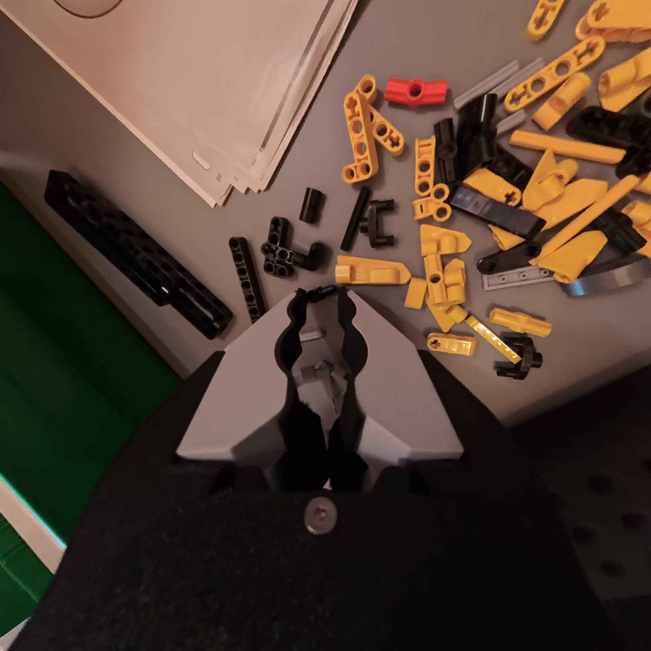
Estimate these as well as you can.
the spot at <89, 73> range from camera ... 156 millimeters
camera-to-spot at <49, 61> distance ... 162 millimeters
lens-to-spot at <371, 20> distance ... 115 millimeters
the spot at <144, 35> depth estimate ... 141 millimeters
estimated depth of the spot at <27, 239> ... 188 millimeters
